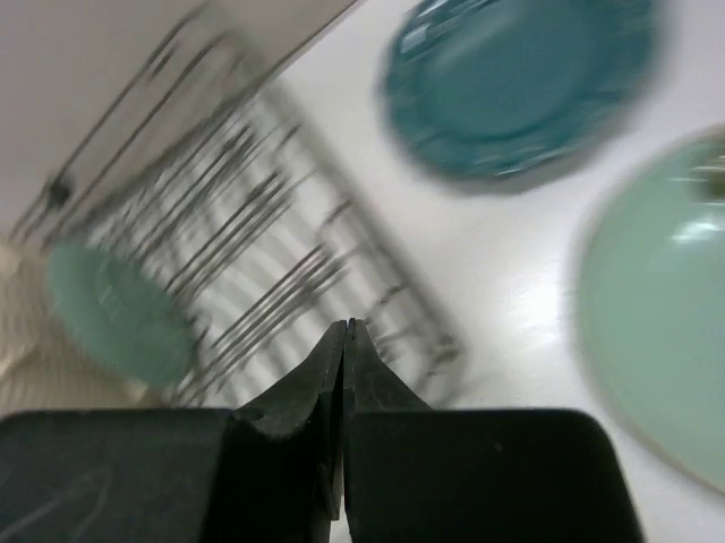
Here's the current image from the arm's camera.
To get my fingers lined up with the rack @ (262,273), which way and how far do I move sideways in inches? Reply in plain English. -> The side offset from the fingertips to the rack @ (262,273) works out to 3.5 inches to the left.
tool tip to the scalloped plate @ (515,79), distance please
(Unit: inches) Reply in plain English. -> Distance from the claw tips to the scalloped plate @ (515,79) is estimated at 10.6 inches.
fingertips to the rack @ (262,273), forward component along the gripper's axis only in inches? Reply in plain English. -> Along the gripper's pointing direction, the rack @ (262,273) lies ahead of the fingertips by 7.3 inches.
